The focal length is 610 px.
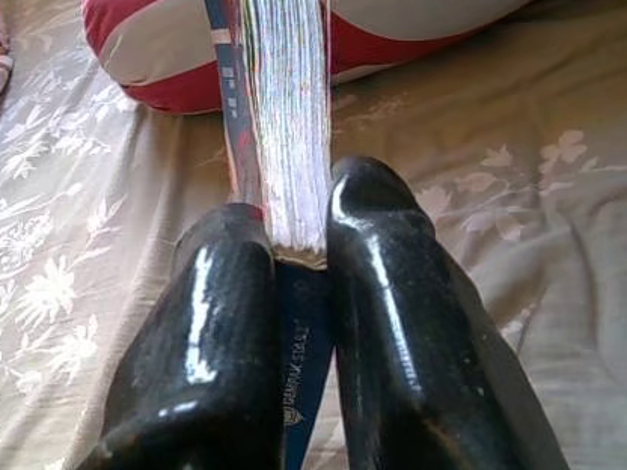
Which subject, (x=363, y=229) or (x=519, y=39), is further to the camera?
(x=519, y=39)

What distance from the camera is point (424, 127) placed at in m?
0.57

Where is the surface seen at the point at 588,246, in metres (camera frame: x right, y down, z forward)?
(0.198, 0.009, 0.443)

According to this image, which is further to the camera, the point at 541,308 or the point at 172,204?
the point at 172,204

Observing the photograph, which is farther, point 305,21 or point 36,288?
point 36,288

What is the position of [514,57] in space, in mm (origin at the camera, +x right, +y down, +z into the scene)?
(187, -165, 576)

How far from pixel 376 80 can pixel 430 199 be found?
0.18 m

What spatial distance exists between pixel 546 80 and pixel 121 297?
0.45m

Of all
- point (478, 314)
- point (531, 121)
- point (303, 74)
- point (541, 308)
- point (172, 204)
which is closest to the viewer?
point (478, 314)

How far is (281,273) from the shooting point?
0.08 meters

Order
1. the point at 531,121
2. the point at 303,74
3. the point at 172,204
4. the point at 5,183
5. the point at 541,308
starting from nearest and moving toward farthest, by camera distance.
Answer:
the point at 303,74, the point at 541,308, the point at 531,121, the point at 172,204, the point at 5,183

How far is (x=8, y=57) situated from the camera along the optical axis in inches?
41.79

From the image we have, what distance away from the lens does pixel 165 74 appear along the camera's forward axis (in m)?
0.65

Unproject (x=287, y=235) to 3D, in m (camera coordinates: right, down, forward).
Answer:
(-0.004, 0.000, 0.085)

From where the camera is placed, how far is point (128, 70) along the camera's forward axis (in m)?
0.67

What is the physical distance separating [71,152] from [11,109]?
233mm

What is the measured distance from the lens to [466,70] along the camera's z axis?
0.59 meters

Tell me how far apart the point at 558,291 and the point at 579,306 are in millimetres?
18

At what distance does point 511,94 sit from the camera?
556mm

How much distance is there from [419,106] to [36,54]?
764 mm

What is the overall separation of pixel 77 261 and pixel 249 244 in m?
0.64

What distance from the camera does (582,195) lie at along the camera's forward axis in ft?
1.55

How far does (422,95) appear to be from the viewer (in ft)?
1.96
